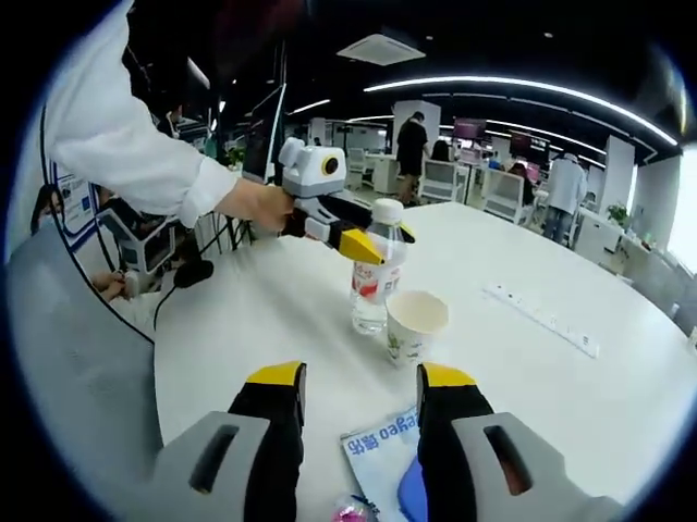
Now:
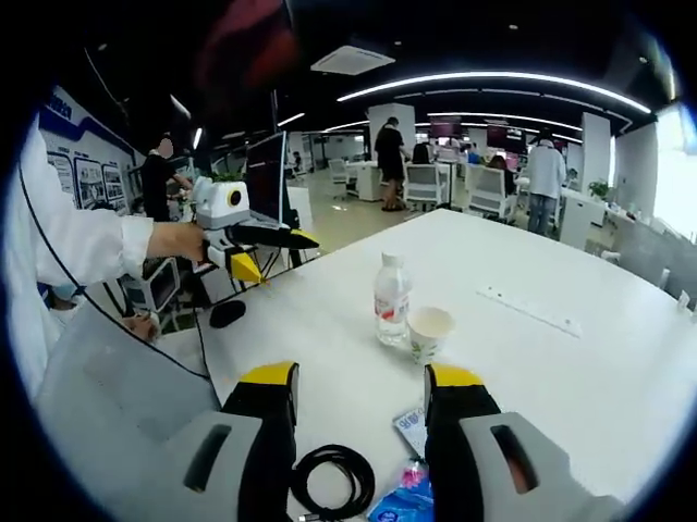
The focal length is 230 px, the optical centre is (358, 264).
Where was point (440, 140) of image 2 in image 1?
[462, 143]
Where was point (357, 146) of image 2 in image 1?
[380, 140]
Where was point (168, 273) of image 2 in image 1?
[164, 237]
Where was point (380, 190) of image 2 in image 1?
[396, 184]
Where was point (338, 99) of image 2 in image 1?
[364, 89]
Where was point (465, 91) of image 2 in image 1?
[493, 98]
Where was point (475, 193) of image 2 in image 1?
[491, 197]
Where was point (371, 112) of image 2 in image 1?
[397, 107]
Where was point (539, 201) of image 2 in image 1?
[556, 215]
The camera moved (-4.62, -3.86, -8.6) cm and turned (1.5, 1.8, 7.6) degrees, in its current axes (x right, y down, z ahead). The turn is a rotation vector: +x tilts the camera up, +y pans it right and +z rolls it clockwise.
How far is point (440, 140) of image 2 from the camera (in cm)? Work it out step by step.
In image 1: (462, 143)
Lens distortion: too large to triangulate
Depth ≈ 320.0 cm
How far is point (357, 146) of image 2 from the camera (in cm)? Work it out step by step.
In image 1: (380, 140)
Lens distortion: too large to triangulate
Depth ≈ 538.0 cm
